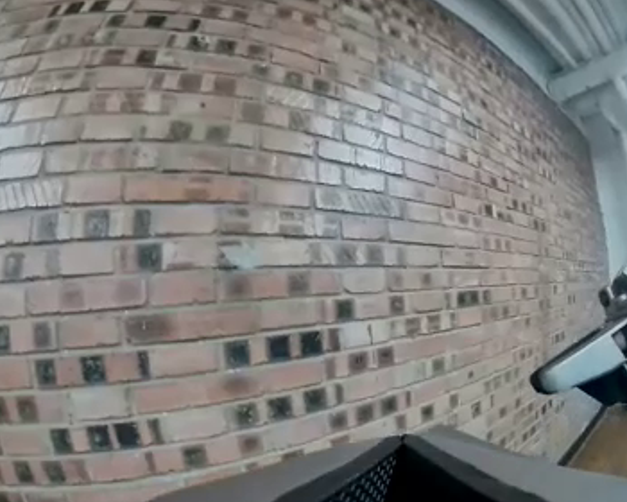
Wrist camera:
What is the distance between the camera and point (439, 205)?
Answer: 28.6 in, roughly.
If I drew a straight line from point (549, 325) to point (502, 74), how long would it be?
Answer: Roughly 51.1 in.
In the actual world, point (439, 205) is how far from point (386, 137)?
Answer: Looks like 9.7 in.
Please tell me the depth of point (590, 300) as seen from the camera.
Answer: That's 43.0 in.
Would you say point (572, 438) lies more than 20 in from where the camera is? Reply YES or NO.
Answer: YES
